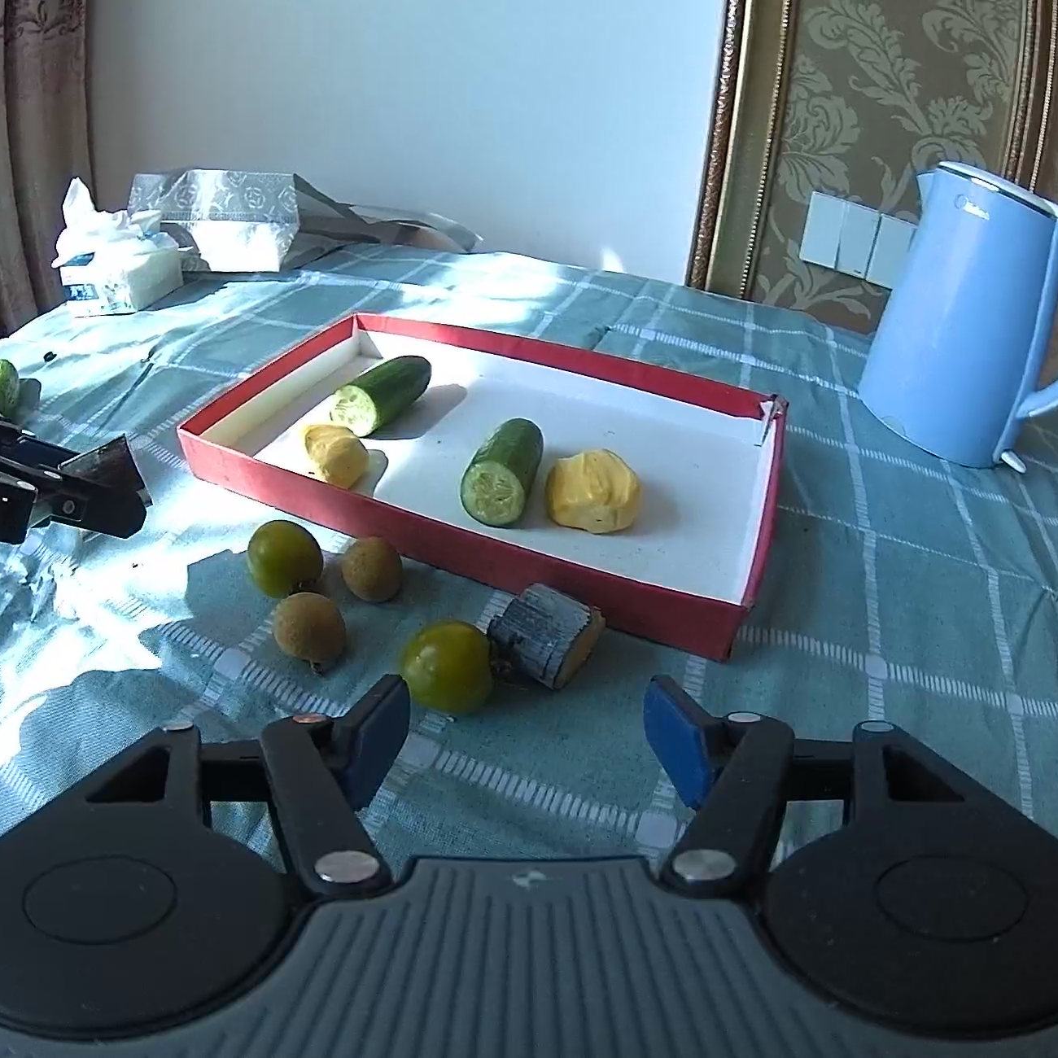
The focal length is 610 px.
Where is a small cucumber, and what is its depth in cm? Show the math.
Position in the image: (498, 479)
Edge pixels: (472, 459), (533, 481)
Size in the image = sqrt((533 - 472)**2 + (481 - 459)**2) = 65 px
Physical size ~ 3.1 cm
Depth = focal length * physical size / size in the image = 610 * 3.1 / 65 = 29.1 cm
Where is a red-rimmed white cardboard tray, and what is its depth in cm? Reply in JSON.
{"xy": [692, 563], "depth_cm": 29.1}
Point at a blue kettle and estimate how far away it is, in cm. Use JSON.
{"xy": [959, 347], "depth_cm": 36.3}
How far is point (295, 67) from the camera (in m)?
0.69
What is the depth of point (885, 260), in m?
0.58
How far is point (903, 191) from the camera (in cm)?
52.1
